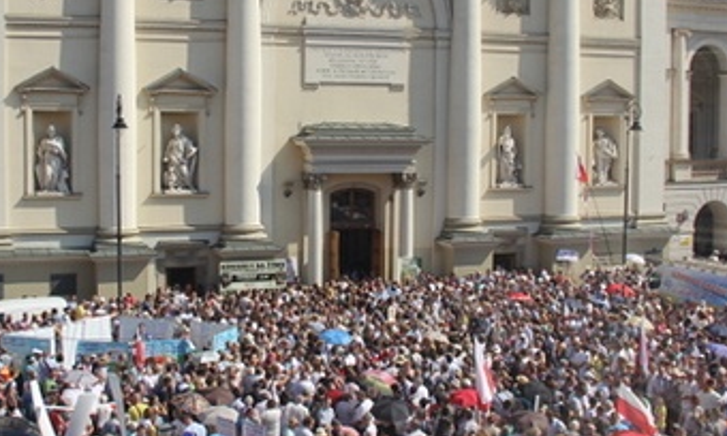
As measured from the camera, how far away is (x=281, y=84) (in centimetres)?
3508

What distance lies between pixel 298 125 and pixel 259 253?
4321 mm

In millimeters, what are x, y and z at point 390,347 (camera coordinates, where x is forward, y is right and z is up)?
(23766, 544, -2673)

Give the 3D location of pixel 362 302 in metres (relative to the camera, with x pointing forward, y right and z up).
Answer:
(30.17, -0.04, -2.22)

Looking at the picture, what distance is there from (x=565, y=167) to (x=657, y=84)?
5346mm

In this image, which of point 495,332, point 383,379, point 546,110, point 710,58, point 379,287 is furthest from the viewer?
point 710,58

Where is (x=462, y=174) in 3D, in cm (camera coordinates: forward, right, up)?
(3728, 322, 143)

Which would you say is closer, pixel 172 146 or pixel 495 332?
pixel 495 332

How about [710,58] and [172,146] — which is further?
[710,58]

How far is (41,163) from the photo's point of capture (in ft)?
105

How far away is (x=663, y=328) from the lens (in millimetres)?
27001

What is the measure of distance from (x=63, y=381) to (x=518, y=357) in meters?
8.55

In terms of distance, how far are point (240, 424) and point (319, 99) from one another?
20209 millimetres

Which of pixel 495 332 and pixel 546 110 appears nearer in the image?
pixel 495 332

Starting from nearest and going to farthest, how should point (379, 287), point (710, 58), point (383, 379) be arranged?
point (383, 379) < point (379, 287) < point (710, 58)

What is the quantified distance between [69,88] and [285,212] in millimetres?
7638

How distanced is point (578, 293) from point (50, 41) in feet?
54.1

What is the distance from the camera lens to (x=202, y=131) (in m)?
34.0

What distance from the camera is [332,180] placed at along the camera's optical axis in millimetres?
35646

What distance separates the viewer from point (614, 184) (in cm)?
4068

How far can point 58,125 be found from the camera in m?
32.5

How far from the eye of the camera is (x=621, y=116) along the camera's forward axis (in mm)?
40685

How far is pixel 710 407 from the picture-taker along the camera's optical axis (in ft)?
60.5
